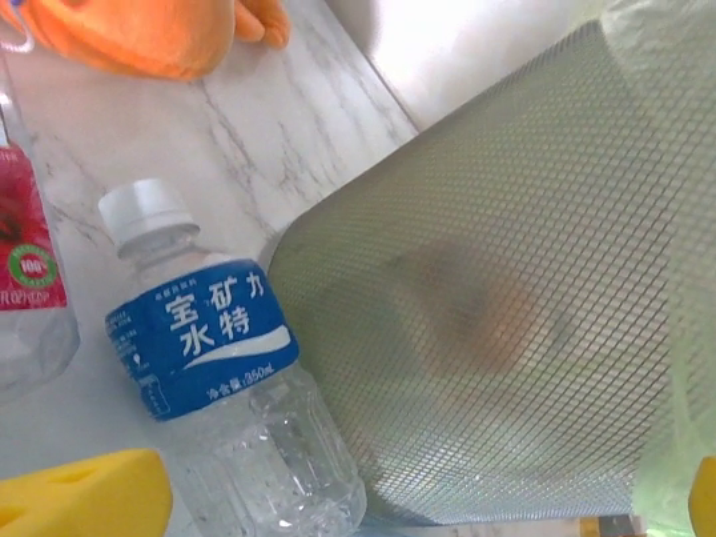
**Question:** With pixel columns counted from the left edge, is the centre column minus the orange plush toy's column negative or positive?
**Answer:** Positive

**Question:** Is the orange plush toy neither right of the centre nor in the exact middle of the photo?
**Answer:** Yes

